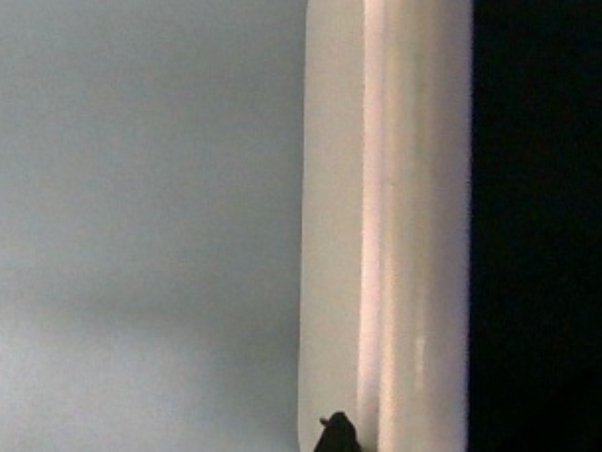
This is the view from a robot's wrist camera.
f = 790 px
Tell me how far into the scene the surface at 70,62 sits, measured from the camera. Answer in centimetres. Approx. 27.1 cm
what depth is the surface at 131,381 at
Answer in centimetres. Approx. 25.8 cm
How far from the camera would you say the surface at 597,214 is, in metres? Approx. 0.222 m
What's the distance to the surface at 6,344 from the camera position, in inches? Approx. 10.2 in
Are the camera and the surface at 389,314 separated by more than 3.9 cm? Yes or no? Yes
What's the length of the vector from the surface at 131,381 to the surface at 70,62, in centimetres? Approx. 11.0 cm
